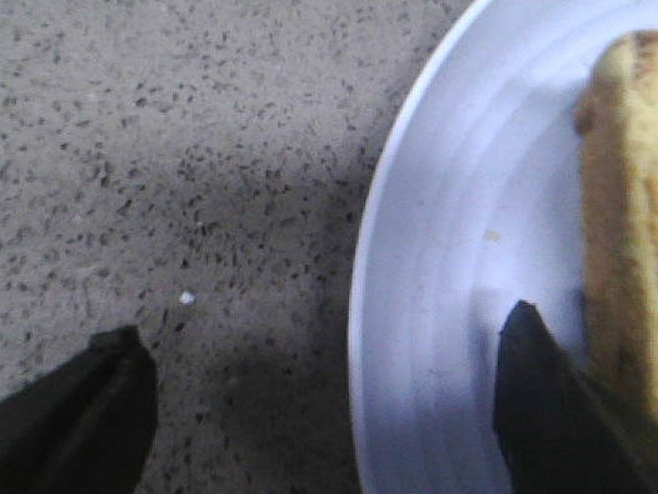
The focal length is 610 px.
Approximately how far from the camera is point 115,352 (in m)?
0.097

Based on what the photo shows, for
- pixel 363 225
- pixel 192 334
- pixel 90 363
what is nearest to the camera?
pixel 90 363

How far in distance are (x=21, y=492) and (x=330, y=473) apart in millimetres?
79

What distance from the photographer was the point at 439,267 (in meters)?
0.144

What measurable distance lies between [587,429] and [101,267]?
0.361ft

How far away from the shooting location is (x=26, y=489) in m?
0.074

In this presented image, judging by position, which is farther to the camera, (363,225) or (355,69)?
(355,69)

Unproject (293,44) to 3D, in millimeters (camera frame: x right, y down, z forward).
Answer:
(-9, -53, 161)

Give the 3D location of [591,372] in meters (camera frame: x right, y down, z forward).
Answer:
(0.059, 0.028, 0.139)

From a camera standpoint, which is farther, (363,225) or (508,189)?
(508,189)

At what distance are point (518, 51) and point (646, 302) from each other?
6.8cm

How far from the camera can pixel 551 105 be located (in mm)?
154

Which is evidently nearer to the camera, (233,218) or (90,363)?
(90,363)

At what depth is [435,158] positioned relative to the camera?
0.454ft

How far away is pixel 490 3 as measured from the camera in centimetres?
13.1

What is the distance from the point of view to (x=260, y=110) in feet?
0.513

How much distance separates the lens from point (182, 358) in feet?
0.469

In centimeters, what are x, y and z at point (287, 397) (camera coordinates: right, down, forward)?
(-1.0, 3.5, 14.3)

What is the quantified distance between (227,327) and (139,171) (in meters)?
0.044

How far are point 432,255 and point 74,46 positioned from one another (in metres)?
0.104

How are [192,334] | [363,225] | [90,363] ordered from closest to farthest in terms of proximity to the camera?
[90,363] < [363,225] < [192,334]

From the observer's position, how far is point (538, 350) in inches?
3.95

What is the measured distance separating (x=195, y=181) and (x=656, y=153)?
0.330 ft
